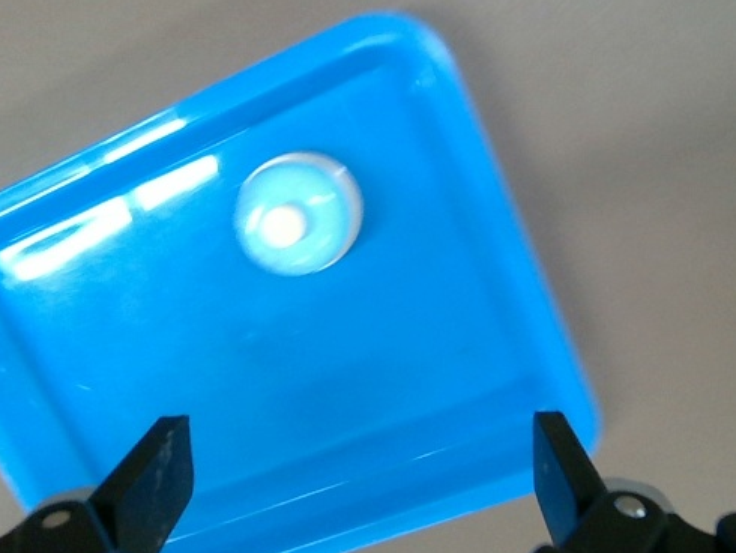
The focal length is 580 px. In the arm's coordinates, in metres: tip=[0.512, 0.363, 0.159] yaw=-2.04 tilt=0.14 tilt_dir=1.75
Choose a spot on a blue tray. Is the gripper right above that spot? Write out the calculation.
Blue tray: at (361, 394)
Where the gripper would land: (410, 261)
Offset right in the image: about -0.030 m
Offset up in the image: about -0.082 m
Image right, in the arm's axes = (cos(yaw), sin(yaw)) = (cos(-2.04), sin(-2.04)) = (-0.452, -0.892)
Image up, in the arm's axes = (-sin(yaw), cos(yaw)) = (0.892, -0.452)
Move = offset right * image right + offset up * image up = -0.030 * (-0.452, -0.892) + (-0.082) * (0.892, -0.452) = (-0.060, 0.064) m
New position = tip + move = (0.512, 0.363) + (-0.060, 0.064) = (0.452, 0.427) m
Length of the move = sqrt((-0.060)^2 + 0.064^2) = 0.088 m
Lined up (within 0.02 m)? 0.088 >= 0.02, so no
